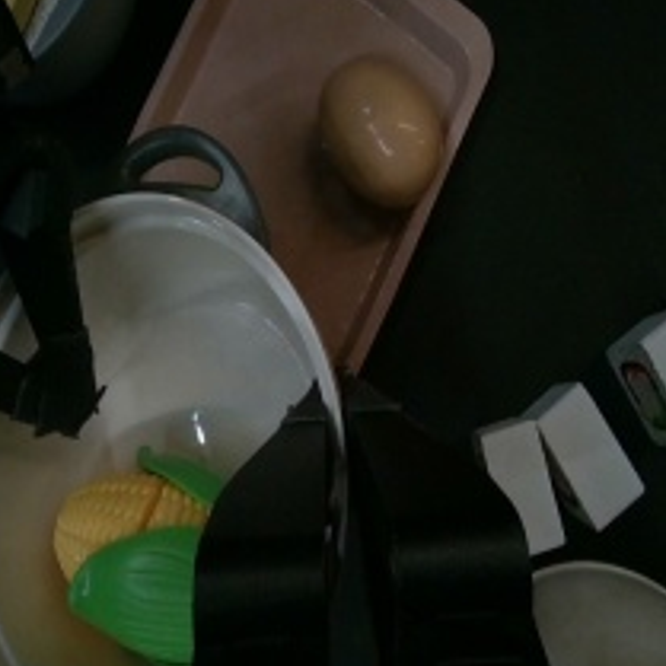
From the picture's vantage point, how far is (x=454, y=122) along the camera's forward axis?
9.59 inches

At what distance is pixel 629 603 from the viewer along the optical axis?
0.713ft

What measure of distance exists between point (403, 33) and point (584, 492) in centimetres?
18.9

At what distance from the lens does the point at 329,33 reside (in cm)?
26.7

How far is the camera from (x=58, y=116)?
0.284 metres

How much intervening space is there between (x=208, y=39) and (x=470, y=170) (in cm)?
15.3

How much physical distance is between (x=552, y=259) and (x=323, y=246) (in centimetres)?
11.3

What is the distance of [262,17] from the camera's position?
0.273m

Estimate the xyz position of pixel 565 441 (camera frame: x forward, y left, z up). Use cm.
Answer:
(20.6, -9.5, -3.3)

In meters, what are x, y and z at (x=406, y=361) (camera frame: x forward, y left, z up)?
(0.251, -0.036, -0.011)

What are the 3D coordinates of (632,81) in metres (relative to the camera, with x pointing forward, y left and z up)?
(0.246, -0.148, 0.093)

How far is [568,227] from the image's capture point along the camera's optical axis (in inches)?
9.63

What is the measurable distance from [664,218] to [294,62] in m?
0.194

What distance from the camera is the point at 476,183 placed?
0.253 meters

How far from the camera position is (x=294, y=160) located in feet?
0.870

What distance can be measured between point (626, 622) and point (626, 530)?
3.0cm

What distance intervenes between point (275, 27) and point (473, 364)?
0.566ft

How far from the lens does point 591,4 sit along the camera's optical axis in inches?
9.89
